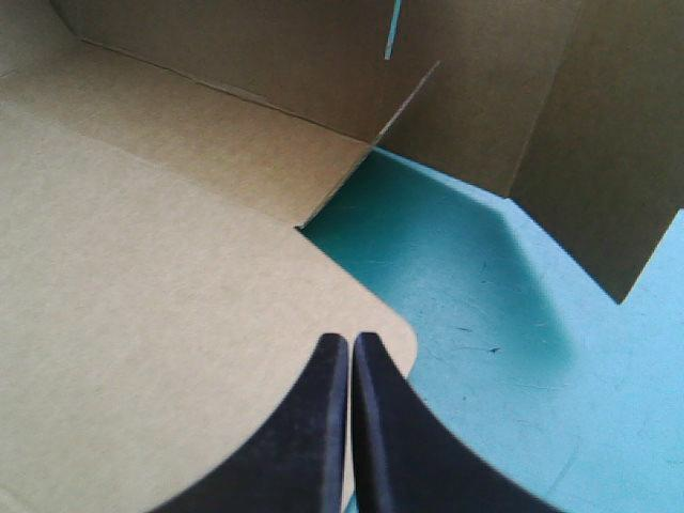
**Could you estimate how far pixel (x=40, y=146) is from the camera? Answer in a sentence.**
The depth is 36.0 cm.

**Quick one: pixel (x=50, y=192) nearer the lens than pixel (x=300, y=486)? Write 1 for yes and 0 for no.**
0

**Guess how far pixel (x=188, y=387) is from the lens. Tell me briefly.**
25.6 cm.

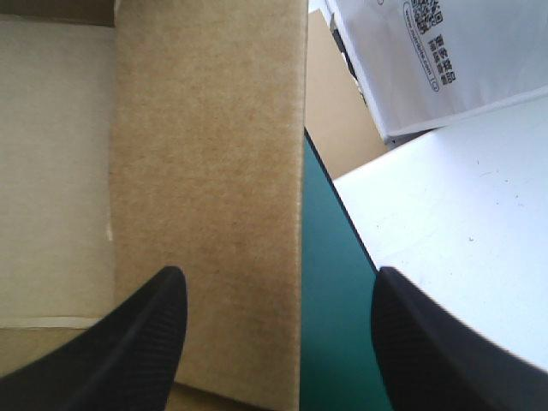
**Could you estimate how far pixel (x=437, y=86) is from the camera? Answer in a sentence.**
The depth is 35.3 cm.

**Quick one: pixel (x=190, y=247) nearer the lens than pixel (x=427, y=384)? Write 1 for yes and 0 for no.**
0

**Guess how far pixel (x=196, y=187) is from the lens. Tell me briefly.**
20.3 cm.

